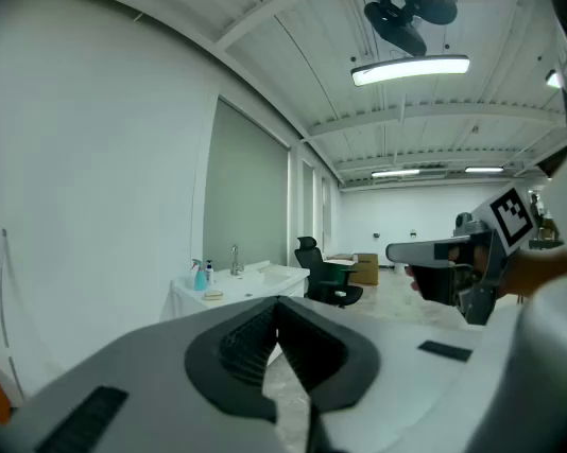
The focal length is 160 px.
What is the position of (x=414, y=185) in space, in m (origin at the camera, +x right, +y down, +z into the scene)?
(3.737, -1.136, 3.769)

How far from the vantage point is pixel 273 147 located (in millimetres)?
2133

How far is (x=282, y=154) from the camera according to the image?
7.744 ft

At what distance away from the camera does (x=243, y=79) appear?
1.32m

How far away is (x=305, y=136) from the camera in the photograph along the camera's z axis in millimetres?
2338

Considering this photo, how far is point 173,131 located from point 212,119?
38.9 centimetres

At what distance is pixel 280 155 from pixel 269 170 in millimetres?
446

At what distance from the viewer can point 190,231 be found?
38.89 inches

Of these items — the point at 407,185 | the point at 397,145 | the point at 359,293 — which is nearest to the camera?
the point at 359,293

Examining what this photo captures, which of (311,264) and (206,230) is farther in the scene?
(311,264)

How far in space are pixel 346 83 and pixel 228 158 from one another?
5.415 feet

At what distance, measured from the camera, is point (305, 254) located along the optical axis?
6.550 ft

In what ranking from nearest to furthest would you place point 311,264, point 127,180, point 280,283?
point 127,180 → point 280,283 → point 311,264

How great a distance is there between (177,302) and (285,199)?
76.45 inches

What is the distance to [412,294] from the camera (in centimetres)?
229.5

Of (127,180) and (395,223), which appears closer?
(127,180)

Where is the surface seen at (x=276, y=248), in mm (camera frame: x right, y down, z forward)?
(-96, 314, 2226)

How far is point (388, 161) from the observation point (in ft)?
10.45

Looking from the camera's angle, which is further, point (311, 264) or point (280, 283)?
point (311, 264)

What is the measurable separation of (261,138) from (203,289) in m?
1.87

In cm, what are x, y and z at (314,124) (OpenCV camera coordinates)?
(52.8, -166.6, 232.1)

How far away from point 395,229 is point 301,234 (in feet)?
11.71

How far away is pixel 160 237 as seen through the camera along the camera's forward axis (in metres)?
0.81
